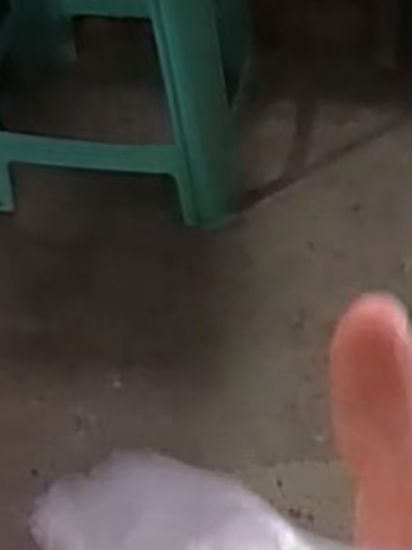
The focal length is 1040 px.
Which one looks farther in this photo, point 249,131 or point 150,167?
point 249,131

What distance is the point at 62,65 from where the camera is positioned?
1.778 m

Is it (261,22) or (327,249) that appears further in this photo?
(261,22)

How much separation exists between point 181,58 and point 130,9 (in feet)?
0.370

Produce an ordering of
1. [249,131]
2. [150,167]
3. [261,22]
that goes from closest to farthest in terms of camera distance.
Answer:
[150,167] → [249,131] → [261,22]

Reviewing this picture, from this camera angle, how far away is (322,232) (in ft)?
5.094

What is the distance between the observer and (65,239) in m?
1.563

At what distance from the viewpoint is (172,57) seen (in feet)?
5.504

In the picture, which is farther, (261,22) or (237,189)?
(261,22)

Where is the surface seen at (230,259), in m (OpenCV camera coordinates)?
(0.038, -0.023, 1.554)

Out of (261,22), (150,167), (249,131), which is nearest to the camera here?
(150,167)

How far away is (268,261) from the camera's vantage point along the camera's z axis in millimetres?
1554

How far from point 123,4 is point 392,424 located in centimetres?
154.5

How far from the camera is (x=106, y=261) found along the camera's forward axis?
1.554 metres

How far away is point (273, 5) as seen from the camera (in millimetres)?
1846

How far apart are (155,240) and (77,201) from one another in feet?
0.427

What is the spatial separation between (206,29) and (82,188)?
0.316m

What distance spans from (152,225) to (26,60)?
42.3 centimetres

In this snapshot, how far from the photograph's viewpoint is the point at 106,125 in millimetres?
1798

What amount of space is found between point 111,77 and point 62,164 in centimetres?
32.3

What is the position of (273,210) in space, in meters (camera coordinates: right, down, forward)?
(0.103, -0.099, 1.581)

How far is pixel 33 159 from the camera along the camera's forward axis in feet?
4.875

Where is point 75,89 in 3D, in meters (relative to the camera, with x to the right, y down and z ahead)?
(-0.220, -0.317, 1.792)
